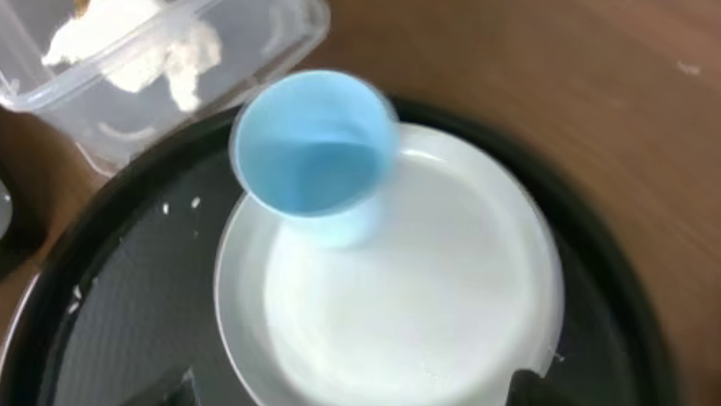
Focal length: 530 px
> I need to know which is nearer the camera, point x=487, y=159 or point x=281, y=197.
Point x=281, y=197
> I need to know which is nearer the camera, point x=330, y=225 or point x=207, y=305.
Point x=330, y=225
> the depth at point x=476, y=395?
28.4cm
> Where along the depth axis is point x=282, y=338, counting from the camera?
30.7cm
